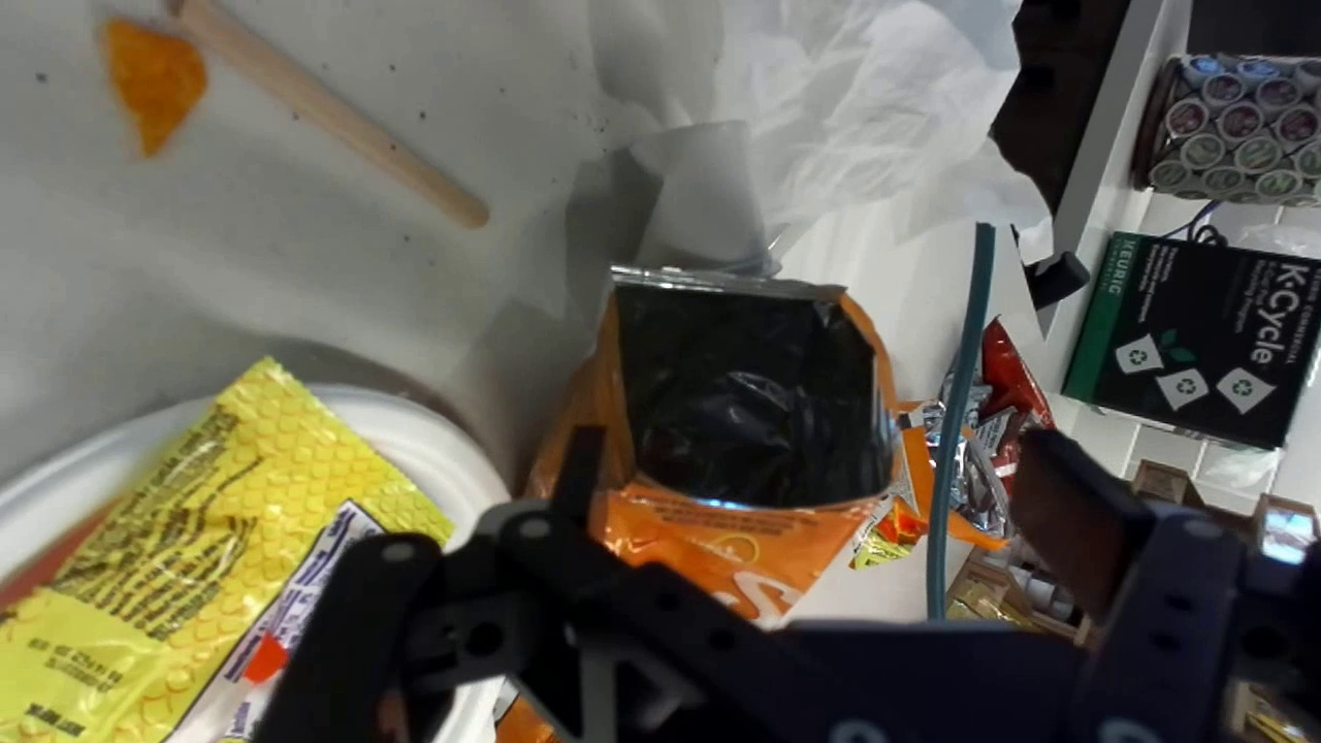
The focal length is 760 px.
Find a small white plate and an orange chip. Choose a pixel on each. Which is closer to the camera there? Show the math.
Small white plate: at (427, 422), depth ≈ 17.6 cm
Orange chip: at (156, 83), depth ≈ 13.1 cm
Comparison: 13.1 < 17.6
Closer to the camera: orange chip
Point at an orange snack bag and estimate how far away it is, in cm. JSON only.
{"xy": [743, 392], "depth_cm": 18.8}
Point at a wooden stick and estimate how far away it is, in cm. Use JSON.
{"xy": [341, 112], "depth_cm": 15.8}
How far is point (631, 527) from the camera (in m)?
0.182
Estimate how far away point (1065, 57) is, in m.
1.012
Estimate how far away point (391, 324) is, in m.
0.181
